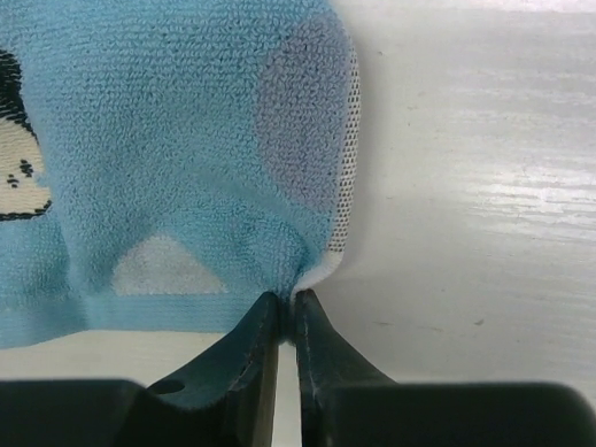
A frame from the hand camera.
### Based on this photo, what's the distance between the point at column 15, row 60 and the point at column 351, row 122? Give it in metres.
0.095

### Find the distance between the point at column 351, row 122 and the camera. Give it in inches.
4.7

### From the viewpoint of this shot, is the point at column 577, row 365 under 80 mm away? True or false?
False.

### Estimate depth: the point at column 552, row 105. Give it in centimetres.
11.5

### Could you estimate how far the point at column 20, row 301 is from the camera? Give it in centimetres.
15.8

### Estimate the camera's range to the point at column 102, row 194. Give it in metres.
0.137

